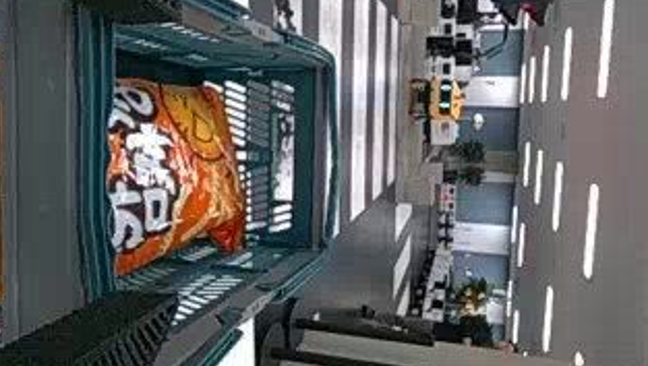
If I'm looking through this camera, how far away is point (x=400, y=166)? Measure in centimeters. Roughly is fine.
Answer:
Depth: 667 cm.
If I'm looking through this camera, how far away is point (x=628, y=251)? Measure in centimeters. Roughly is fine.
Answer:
Depth: 449 cm.
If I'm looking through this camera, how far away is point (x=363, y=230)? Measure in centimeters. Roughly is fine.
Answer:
Depth: 479 cm.
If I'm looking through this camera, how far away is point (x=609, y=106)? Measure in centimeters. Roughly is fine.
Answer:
Depth: 525 cm.
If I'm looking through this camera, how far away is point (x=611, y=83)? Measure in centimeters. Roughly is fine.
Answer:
Depth: 523 cm.
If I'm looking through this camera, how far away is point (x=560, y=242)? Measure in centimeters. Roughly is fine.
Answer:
Depth: 735 cm.
